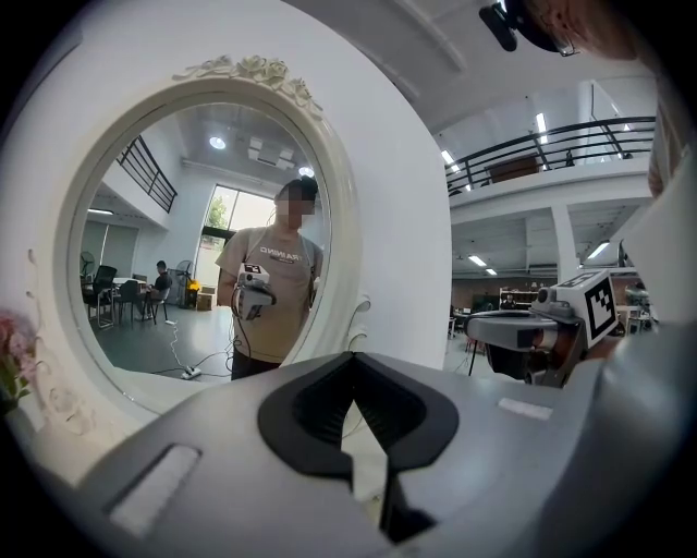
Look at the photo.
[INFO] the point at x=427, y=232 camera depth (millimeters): 546
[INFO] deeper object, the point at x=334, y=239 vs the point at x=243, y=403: point at x=334, y=239
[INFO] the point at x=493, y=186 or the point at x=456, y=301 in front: point at x=493, y=186
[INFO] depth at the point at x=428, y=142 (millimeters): 646
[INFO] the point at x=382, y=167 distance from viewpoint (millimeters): 398
